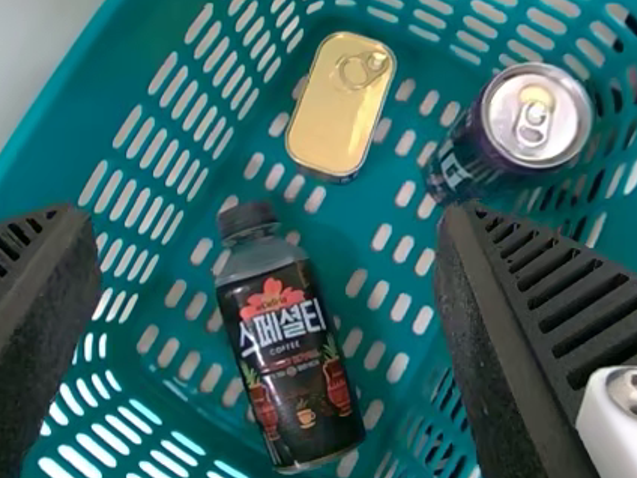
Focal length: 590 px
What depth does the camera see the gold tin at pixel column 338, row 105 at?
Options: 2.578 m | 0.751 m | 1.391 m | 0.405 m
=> 0.405 m
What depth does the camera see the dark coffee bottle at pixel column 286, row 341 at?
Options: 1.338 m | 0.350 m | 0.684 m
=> 0.350 m
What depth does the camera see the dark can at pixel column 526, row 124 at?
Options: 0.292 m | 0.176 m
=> 0.292 m
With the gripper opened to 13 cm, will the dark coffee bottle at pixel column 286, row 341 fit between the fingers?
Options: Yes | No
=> Yes
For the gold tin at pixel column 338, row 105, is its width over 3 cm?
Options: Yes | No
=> Yes
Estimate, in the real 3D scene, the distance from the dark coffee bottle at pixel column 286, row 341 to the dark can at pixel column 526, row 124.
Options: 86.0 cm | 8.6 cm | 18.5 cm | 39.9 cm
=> 18.5 cm
